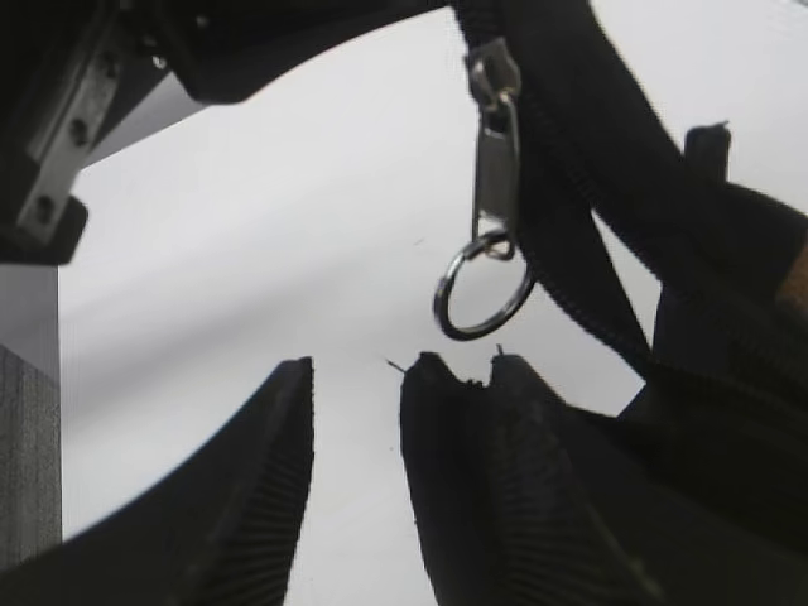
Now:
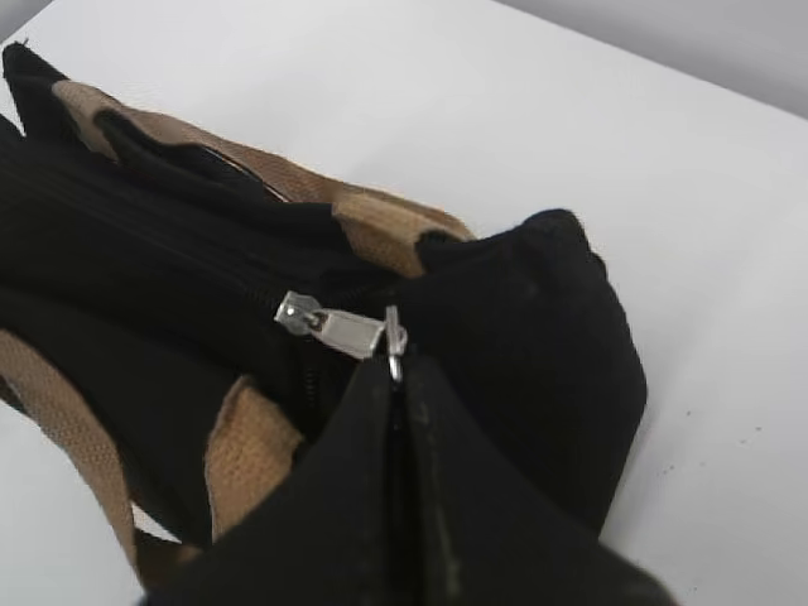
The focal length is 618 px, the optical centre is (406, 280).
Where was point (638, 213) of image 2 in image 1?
out of view
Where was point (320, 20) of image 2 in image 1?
[782, 86]
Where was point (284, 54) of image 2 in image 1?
[725, 116]
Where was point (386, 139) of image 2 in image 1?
out of view
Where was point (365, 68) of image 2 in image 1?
out of view
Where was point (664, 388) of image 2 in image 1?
out of view
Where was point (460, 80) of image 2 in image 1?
out of view
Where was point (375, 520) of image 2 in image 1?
on the gripper
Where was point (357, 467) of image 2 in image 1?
on the gripper
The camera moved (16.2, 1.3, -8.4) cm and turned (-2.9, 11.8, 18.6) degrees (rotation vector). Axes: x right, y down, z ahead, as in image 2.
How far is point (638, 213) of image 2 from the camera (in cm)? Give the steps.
In image 1: out of view, so can't triangulate
Estimated depth ~ 35.1 cm
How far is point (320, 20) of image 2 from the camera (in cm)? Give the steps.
In image 1: (782, 86)
Lens distortion: small
Corrected for the turn = (782, 86) rotated by (2.9, -11.8, -18.6) degrees = (555, -14)
Parallax in x = 555 - 320 = 235 px
Pixels from centre = 555 - 406 = 149 px
Depth = (focal length * move right - pixels from centre * move ahead) / parallax = (618 * 16.2 - 149 * (-8.4)) / 235 = (10011.6 - (-1251.6)) / 235 = 11263.2 / 235 = 47.9 cm
